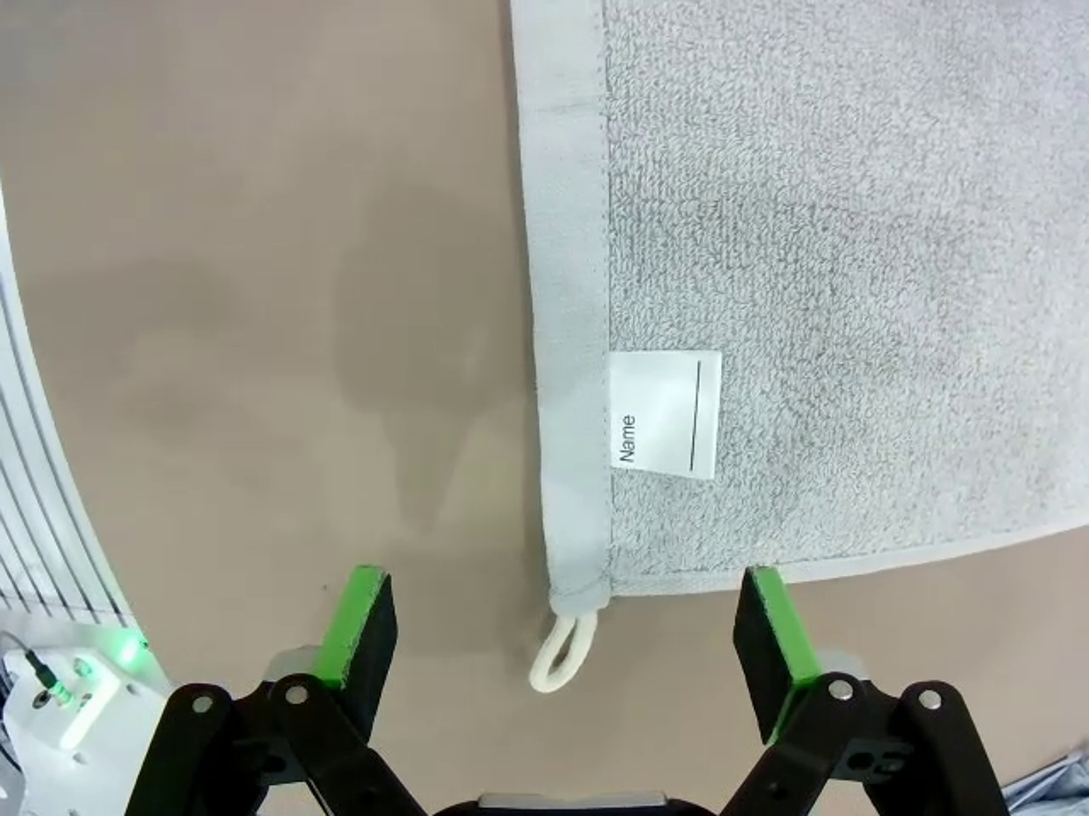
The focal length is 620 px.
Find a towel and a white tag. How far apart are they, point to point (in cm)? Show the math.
Towel: at (829, 194), depth ≈ 12.7 cm
White tag: at (664, 391), depth ≈ 14.7 cm
Gap across the image ≈ 5.9 cm
Depth gap = 14.7 - 12.7 = 2.0 cm
Total distance = √(gap across the image² + depth gap²) = √(5.9² + 2.0²) = 6.2 cm
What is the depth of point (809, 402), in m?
0.15
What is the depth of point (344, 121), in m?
0.12
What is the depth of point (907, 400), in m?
0.15
